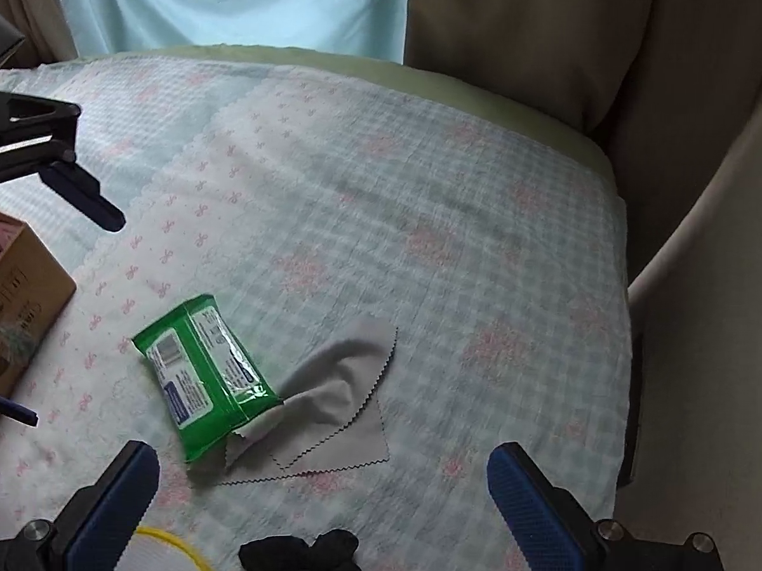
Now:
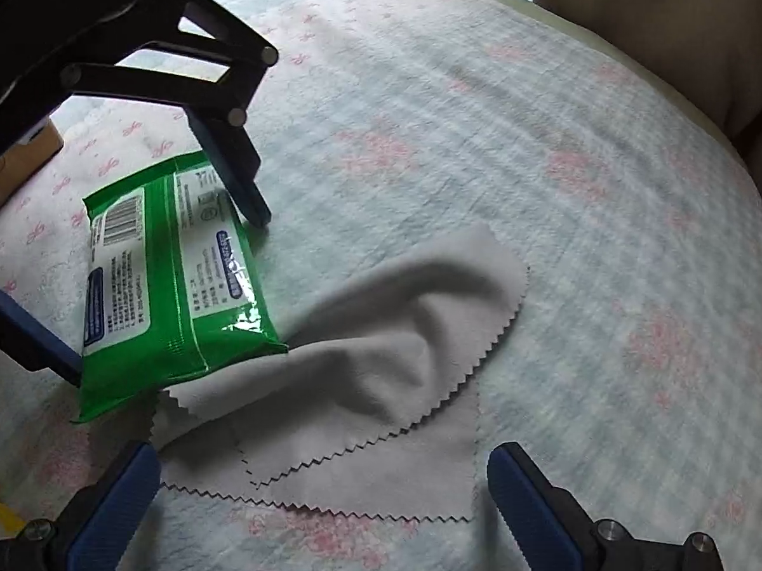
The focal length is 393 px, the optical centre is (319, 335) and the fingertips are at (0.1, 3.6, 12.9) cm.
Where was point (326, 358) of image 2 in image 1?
[301, 401]
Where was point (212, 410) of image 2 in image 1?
[256, 437]
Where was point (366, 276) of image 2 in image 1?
[310, 357]
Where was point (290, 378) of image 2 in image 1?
[287, 414]
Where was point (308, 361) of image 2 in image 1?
[293, 404]
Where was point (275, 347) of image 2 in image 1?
[276, 401]
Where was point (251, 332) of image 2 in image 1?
[263, 397]
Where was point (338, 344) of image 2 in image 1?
[305, 393]
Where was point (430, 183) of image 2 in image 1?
[334, 290]
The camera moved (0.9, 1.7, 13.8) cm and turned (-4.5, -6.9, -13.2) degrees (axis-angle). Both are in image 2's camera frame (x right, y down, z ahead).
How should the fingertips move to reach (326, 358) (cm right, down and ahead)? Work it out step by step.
In image 1: (301, 401)
Lens distortion: too large to triangulate
Estimated depth ≈ 12.5 cm
Right of the camera = (x - centre x) · depth / focal length = (326 - 319) · 12.5 / 393 = 0.2 cm
Down from the camera = (y - centre y) · depth / focal length = (358 - 335) · 12.5 / 393 = 0.7 cm
From the fingertips = (right, down, depth) - fingertips = (0.2, 0.7, 12.5) - (0.1, 3.6, 12.9) = (0.1, -2.9, -0.4) cm
Between the fingers? no
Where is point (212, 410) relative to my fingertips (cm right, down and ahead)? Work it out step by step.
In image 1: (256, 437)
Lens distortion: small
Without the rotation = (256, 437) rotated by (4.5, 6.9, 13.2) degrees = (287, 393)
Disparity in x = 287 - 212 = 75 px
Pixels from centre = 287 - 319 = -32 px
Depth = (focal length · move right - pixels from centre · move ahead) / disparity = (393 · 0.9 - (-32) · 13.8) / 75 = (353.7 - (-441.6)) / 75 = 795.3 / 75 = 10.6 cm
Right of the camera = (x - centre x) · depth / focal length = (212 - 319) · 10.6 / 393 = -2.9 cm
Down from the camera = (y - centre y) · depth / focal length = (410 - 335) · 10.6 / 393 = 2.0 cm
From the fingertips = (right, down, depth) - fingertips = (-2.9, 2.0, 10.6) - (0.1, 3.6, 12.9) = (-3.0, -1.6, -2.3) cm
Between the fingers? no
